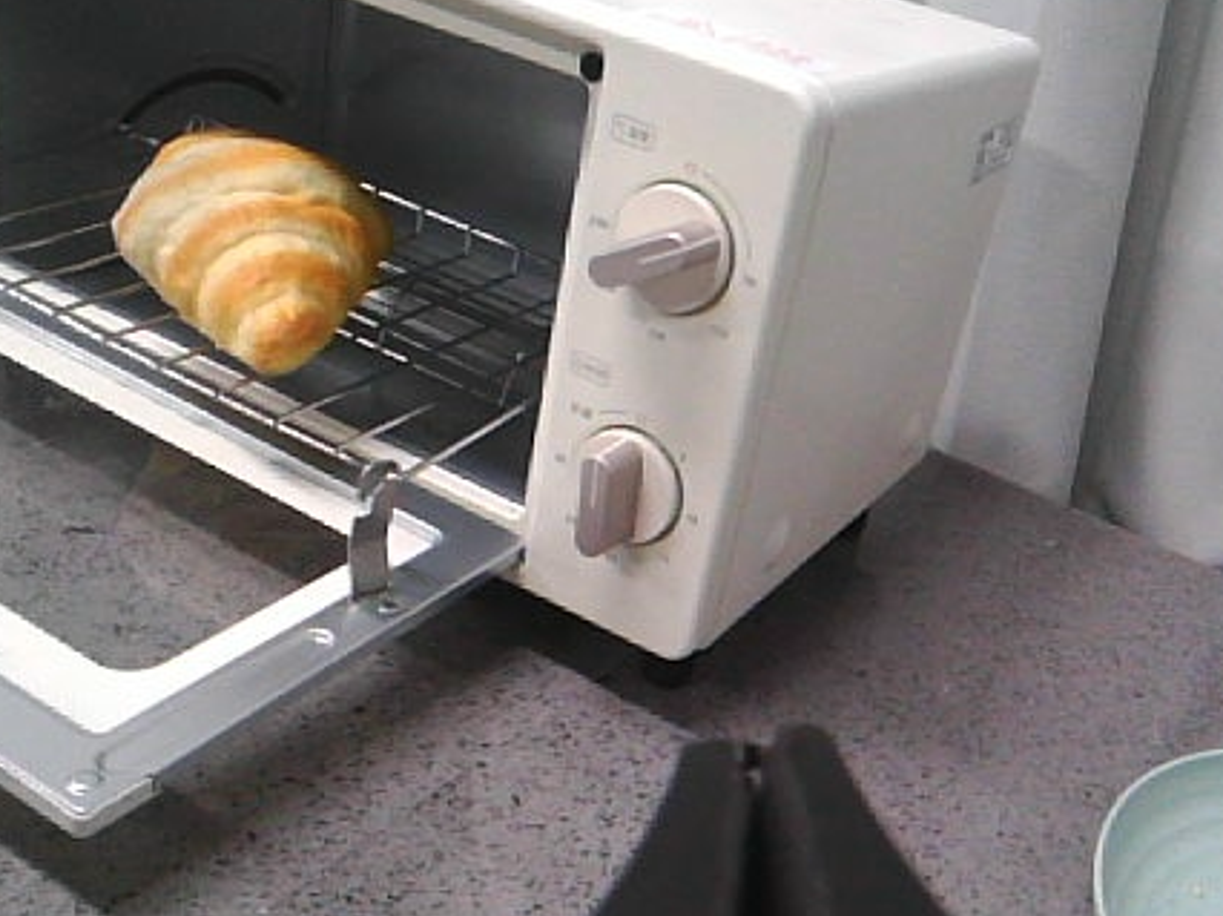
Edge to edge, the bread spans 8.1 cm.
The z-distance from the camera to the bread is 44.4 cm.
